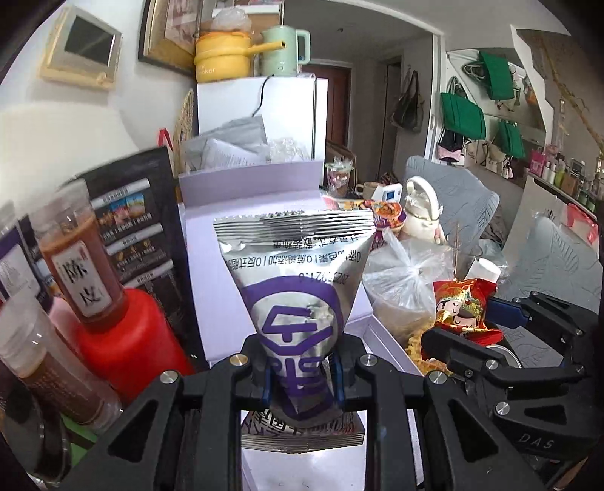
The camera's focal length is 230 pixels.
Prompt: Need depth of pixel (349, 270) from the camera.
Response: 8.2 cm

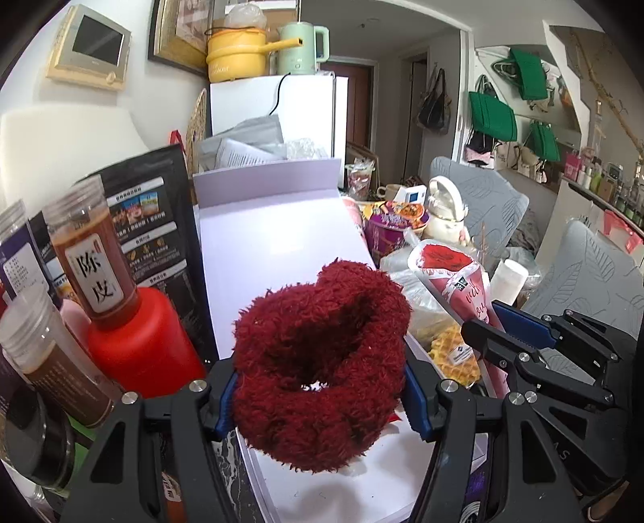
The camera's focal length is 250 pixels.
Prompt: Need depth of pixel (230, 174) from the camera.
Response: 30.6 cm

